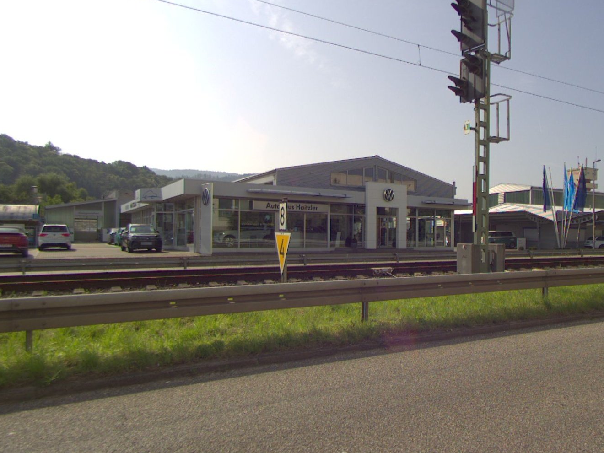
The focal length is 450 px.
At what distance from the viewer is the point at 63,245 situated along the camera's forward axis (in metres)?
30.0

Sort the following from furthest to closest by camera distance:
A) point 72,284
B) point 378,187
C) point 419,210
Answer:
point 419,210 → point 378,187 → point 72,284

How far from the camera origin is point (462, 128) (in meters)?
10.2

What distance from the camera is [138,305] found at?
5.07m

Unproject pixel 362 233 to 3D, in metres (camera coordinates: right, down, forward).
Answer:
(4.40, 0.44, 32.41)

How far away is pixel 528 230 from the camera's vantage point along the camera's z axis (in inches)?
1863

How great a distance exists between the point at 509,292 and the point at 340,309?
11.6 ft

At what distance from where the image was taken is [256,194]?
28.0 metres

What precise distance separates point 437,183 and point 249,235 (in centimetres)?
1626

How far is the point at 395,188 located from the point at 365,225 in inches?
145

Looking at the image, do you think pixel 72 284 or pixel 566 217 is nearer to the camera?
pixel 72 284

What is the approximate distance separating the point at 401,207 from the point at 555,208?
74.3 ft

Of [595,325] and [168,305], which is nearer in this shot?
[168,305]

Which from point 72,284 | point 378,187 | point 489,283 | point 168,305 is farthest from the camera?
point 378,187

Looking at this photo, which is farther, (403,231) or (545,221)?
(545,221)

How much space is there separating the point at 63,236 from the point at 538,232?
43266 mm

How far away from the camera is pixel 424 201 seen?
33788 mm

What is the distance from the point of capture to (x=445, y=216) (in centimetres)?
3641

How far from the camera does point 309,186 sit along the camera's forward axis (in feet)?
95.6

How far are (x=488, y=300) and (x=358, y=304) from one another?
246 cm

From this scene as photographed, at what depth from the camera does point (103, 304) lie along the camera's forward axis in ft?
16.1

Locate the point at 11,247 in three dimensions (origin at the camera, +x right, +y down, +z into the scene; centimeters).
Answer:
(-1411, 99, 2311)

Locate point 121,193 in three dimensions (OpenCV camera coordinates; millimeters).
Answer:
(-22374, -3949, 57916)
